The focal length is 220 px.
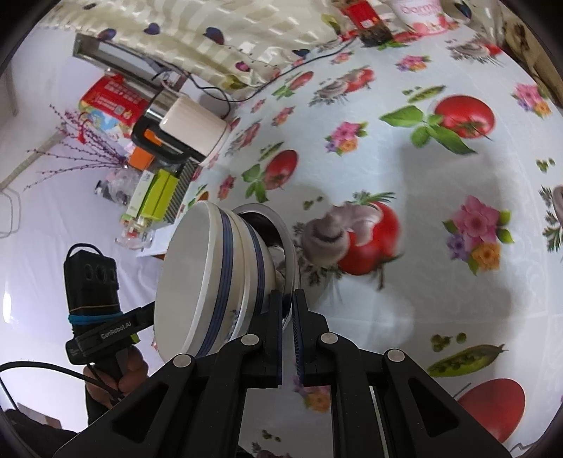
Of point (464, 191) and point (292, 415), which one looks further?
point (292, 415)

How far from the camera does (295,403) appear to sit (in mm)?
156

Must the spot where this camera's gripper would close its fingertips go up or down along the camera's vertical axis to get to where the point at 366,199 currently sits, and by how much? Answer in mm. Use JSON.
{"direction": "up", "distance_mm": 73}

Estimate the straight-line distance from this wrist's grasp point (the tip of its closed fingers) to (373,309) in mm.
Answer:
72

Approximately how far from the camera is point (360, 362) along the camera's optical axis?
63 mm

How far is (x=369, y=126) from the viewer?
0.205 metres

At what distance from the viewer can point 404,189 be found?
0.517 ft

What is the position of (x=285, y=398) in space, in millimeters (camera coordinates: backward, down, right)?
(-165, 149, 5)

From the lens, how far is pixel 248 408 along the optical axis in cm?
18.7

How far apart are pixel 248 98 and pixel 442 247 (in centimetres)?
63.2

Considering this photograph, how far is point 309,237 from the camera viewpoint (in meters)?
0.215

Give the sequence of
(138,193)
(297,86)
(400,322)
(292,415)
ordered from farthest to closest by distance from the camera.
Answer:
(138,193) → (297,86) → (292,415) → (400,322)

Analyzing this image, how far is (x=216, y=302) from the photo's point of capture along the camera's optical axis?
9.9cm

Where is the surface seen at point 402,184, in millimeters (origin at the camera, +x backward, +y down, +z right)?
(-160, -48, 104)

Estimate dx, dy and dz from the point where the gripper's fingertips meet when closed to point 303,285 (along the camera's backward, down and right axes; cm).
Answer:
(-7.1, 0.7, 2.0)

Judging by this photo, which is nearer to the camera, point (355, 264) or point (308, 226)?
point (355, 264)

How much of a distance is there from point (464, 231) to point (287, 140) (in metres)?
0.272

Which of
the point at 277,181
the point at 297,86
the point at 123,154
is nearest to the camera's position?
the point at 277,181

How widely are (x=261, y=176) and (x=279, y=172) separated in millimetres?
39

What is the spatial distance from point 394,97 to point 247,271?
0.828 feet

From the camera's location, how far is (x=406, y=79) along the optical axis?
18.3 cm

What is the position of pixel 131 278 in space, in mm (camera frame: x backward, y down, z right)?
(-1026, 222, -867)

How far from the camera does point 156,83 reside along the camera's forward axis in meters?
0.545

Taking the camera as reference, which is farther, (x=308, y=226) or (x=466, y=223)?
(x=308, y=226)

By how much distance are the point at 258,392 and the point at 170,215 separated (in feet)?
1.804

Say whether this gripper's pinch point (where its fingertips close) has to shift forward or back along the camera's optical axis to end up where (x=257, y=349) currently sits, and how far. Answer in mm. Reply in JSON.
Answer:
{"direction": "back", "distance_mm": 54}

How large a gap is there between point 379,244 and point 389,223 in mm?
19
